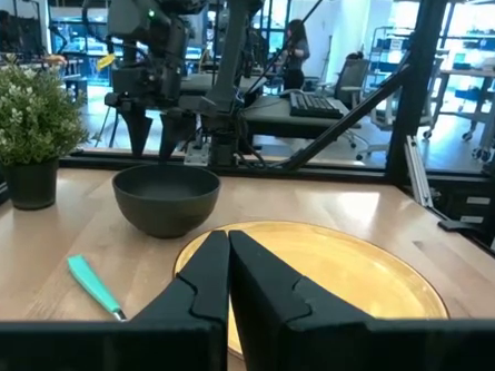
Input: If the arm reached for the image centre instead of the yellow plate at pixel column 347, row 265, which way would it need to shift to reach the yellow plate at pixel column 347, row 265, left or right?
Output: Right
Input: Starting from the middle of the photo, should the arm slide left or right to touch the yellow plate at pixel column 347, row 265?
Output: Right
